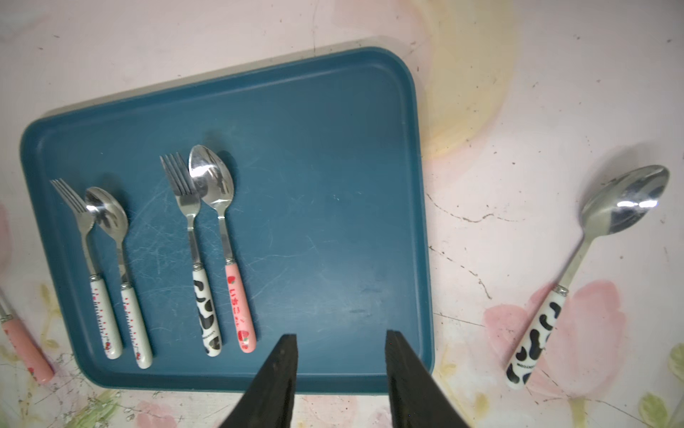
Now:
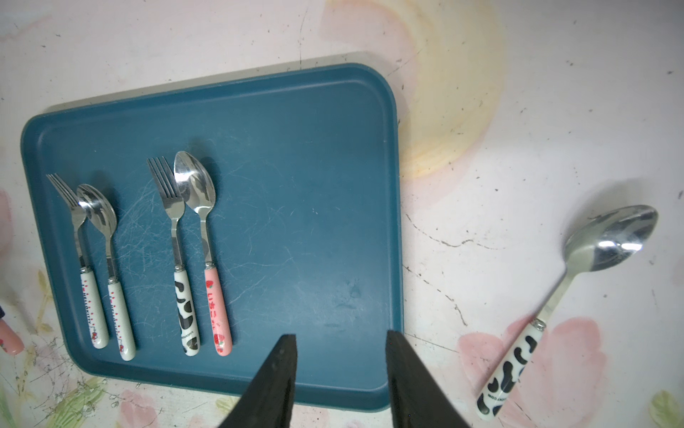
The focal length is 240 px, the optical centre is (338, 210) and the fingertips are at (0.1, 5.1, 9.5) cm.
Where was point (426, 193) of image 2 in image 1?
[446, 171]
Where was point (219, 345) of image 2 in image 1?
[244, 342]
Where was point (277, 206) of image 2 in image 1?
[297, 195]
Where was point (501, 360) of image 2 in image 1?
[527, 329]
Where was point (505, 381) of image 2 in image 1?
[533, 348]
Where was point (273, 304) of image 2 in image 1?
[296, 296]
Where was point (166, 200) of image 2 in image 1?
[181, 198]
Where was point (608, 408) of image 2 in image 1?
[630, 366]
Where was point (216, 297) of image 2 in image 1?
[238, 293]
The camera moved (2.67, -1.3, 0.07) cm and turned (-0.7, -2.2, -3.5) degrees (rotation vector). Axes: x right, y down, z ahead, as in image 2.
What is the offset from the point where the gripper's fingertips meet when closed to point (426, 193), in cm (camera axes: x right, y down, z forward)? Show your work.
In image 1: (446, 171)
Lens distortion: small
With the camera's turn undone = (446, 171) rotated by (0.7, 2.2, 3.5) degrees = (460, 174)
Disparity in x = 460 − 426 = 34 px
Pixels from centre = 460 − 338 = 122 px
Depth = (focal length × move right − pixels from centre × move ahead) ÷ disparity = (240 × 2.67 − 122 × 0.07) ÷ 34 = (640.8 − 8.54) ÷ 34 = 632.26 ÷ 34 = 18.6 cm
Right of the camera = (x − centre x) × depth ÷ focal length = (426 − 338) × 18.6 ÷ 240 = 6.8 cm
Down from the camera = (y − centre y) × depth ÷ focal length = (193 − 210) × 18.6 ÷ 240 = -1.3 cm
Offset = (right, down, depth) − fingertips = (6.8, -1.3, 18.6) − (0.1, 5.1, 9.5) = (6.7, -6.4, 9.1) cm
Between the fingers? no
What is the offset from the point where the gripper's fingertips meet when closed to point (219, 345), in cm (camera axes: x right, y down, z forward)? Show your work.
In image 1: (244, 342)
Lens distortion: small
With the camera's turn undone = (244, 342) rotated by (0.7, 2.2, 3.5) degrees = (247, 331)
Disparity in x = 247 − 219 = 28 px
Pixels from centre = 247 − 338 = -91 px
Depth = (focal length × move right − pixels from centre × move ahead) ÷ disparity = (240 × 2.67 − (-91) × 0.07) ÷ 28 = (640.8 − (-6.37)) ÷ 28 = 647.17 ÷ 28 = 23.1 cm
Right of the camera ≈ -11.4 cm
Down from the camera ≈ 12.1 cm
Offset = (right, down, depth) − fingertips = (-11.4, 12.1, 23.1) − (0.1, 5.1, 9.5) = (-11.5, 7.0, 13.6) cm
Between the fingers? no
